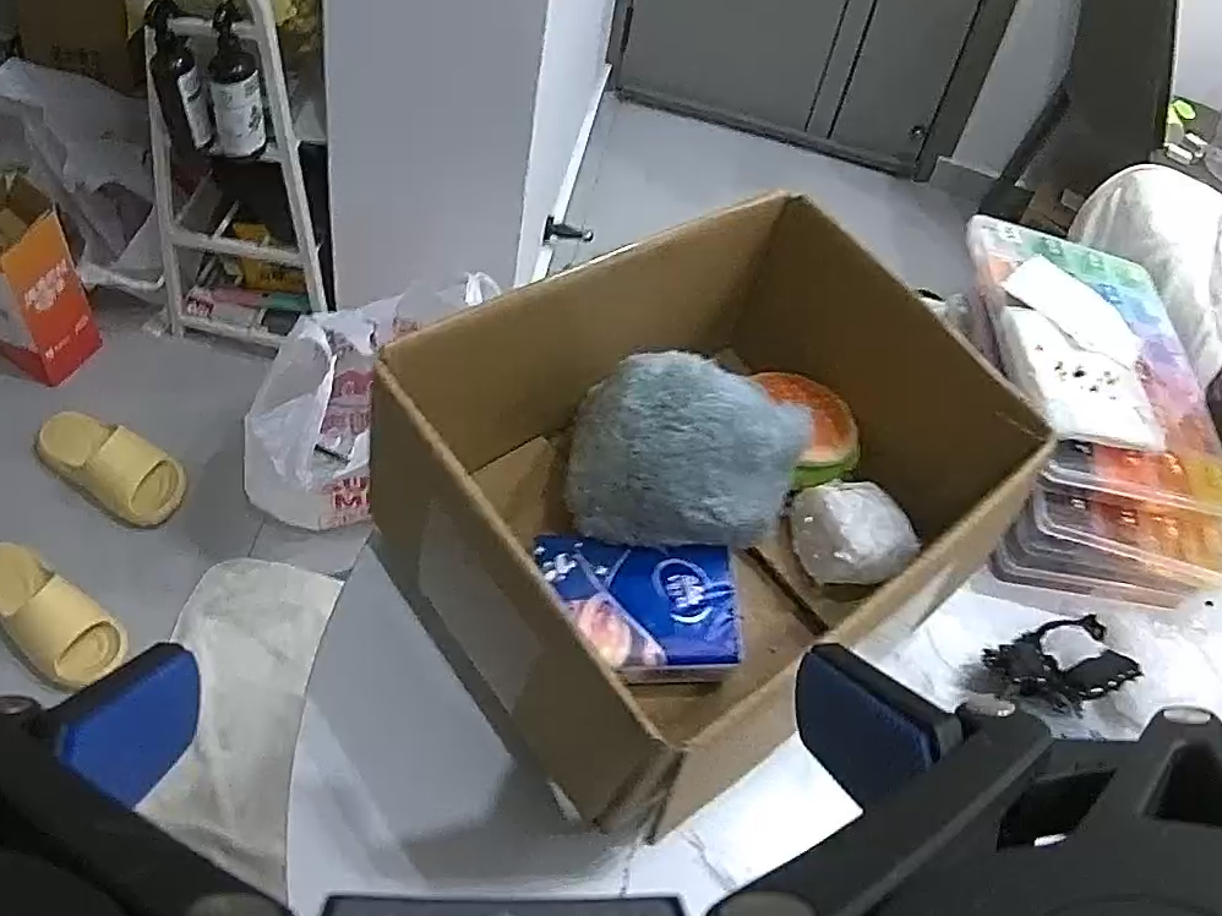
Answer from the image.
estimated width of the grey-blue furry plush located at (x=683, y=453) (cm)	7.8
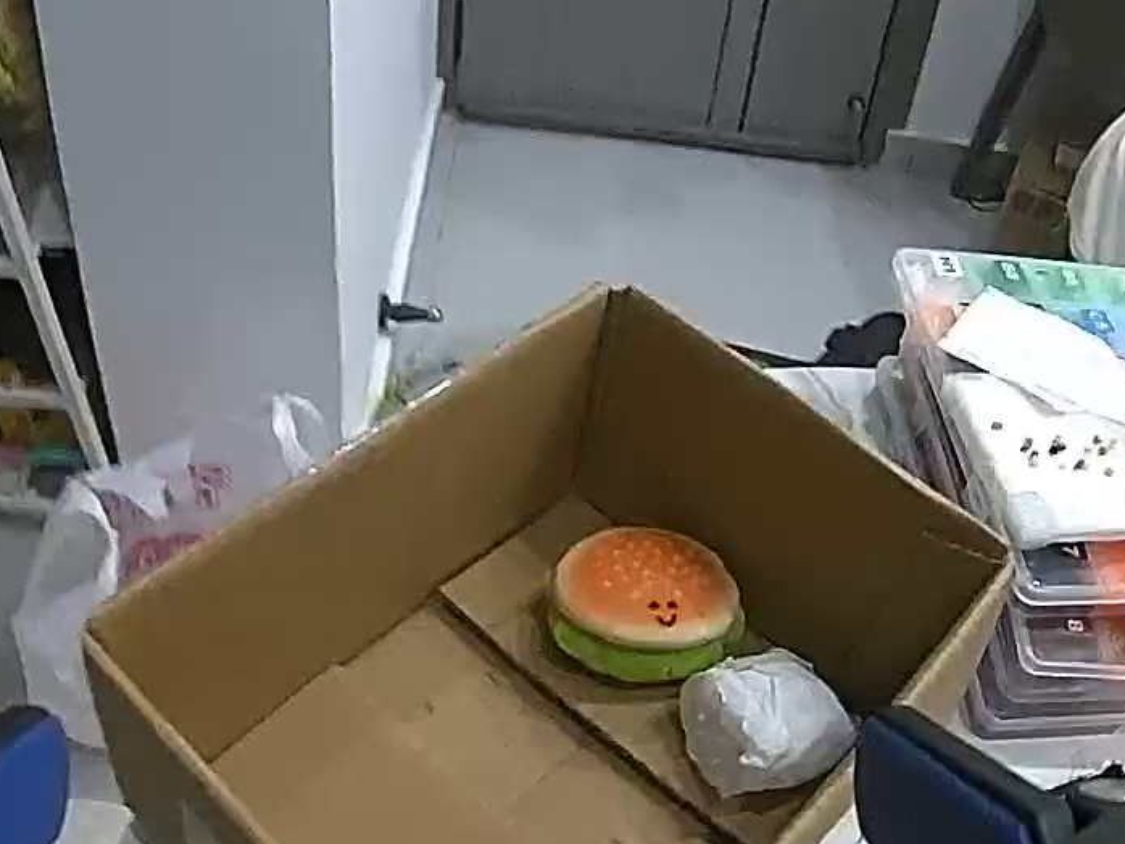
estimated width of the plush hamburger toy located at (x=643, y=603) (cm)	6.0
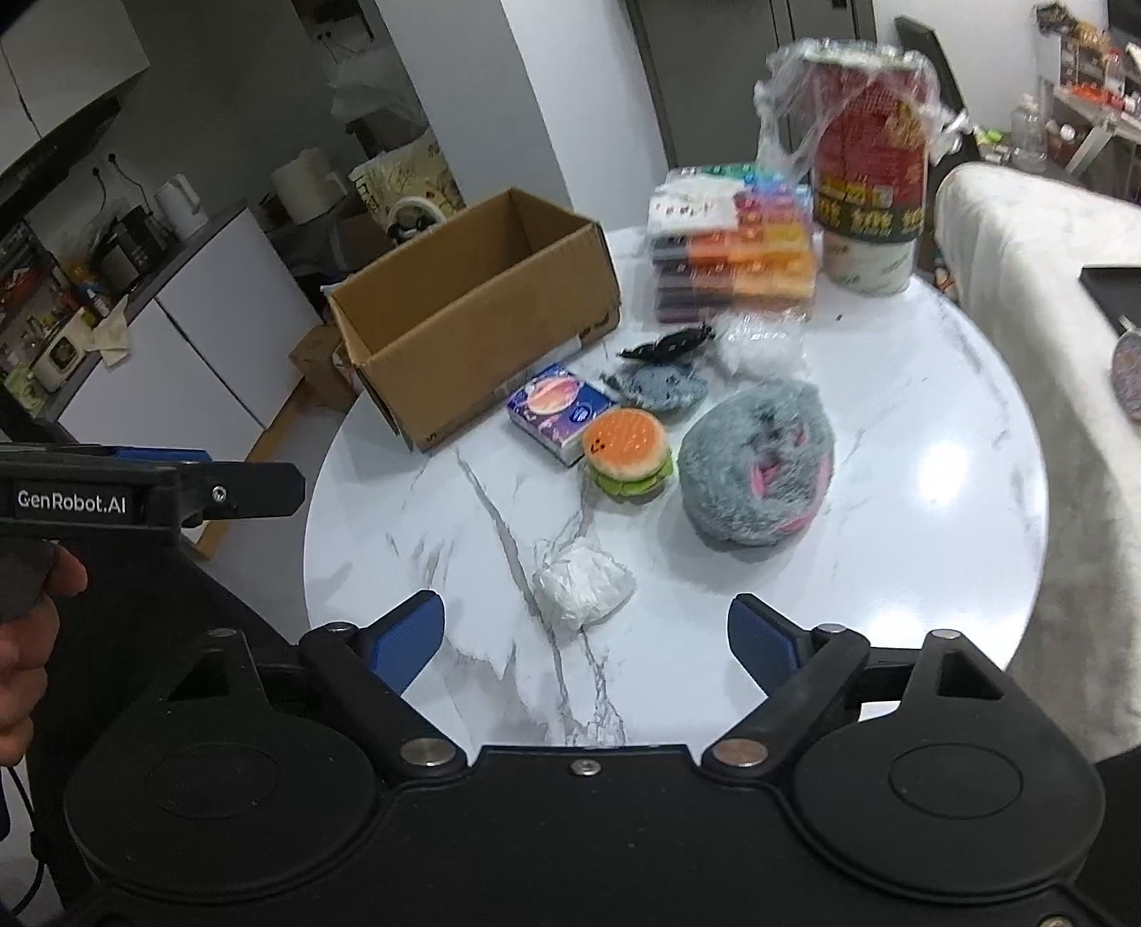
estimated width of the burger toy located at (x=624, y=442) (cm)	4.9
